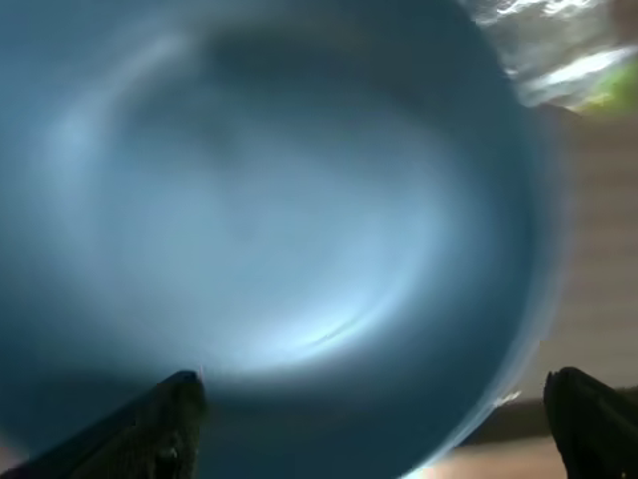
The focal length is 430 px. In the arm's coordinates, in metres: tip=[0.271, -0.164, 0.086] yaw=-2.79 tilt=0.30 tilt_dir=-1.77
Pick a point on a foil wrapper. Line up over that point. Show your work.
Foil wrapper: pixel (570, 61)
Spot straight below the gripper: (335, 275)
Error right in the image: about 0.098 m
Error up in the image: about 0.091 m
Image right, in the arm's axes = (cos(yaw), sin(yaw)) = (cos(-2.79), sin(-2.79)) = (-0.939, -0.344)
Image up, in the arm's axes = (-sin(yaw), cos(yaw)) = (0.344, -0.939)
Move = error right * image right + error up * image up = 0.098 * (-0.939, -0.344) + 0.091 * (0.344, -0.939) = (-0.061, -0.119) m
New position = tip + move = (0.271, -0.164) + (-0.061, -0.119) = (0.210, -0.283) m
Distance to move = sqrt((-0.061)^2 + (-0.119)^2) = 0.134 m
Lined up before the move (within 0.02 m)? 0.134 >= 0.02, so no
